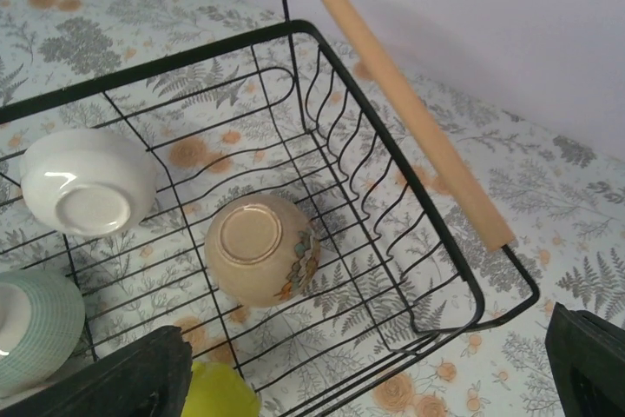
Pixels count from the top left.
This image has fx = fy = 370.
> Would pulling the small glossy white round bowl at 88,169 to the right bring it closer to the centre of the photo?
yes
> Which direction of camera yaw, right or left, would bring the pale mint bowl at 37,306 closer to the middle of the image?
left
